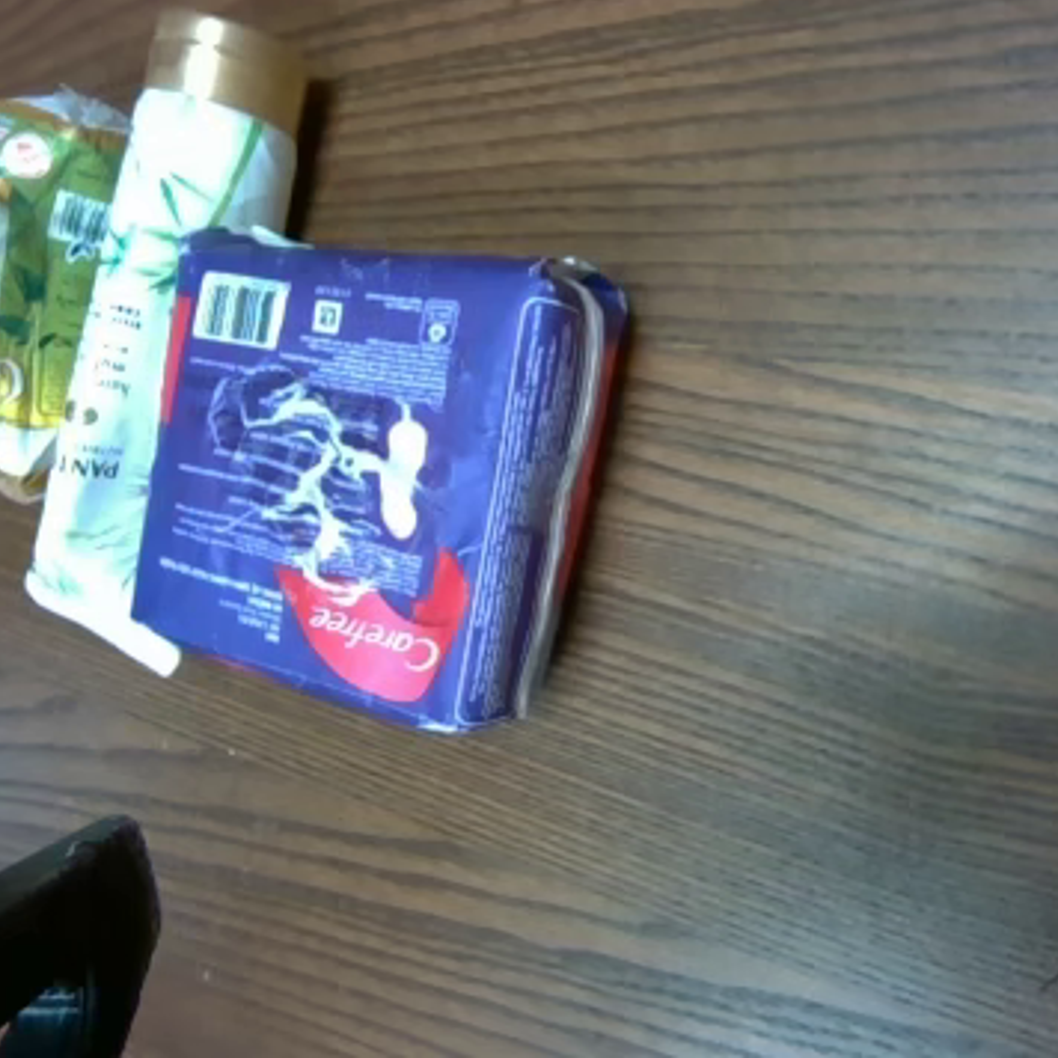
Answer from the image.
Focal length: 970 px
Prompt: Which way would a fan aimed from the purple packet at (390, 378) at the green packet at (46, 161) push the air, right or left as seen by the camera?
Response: left

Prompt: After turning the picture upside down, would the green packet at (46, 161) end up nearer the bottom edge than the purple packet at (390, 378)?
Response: yes

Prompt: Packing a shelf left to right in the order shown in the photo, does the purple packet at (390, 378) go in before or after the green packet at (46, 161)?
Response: after

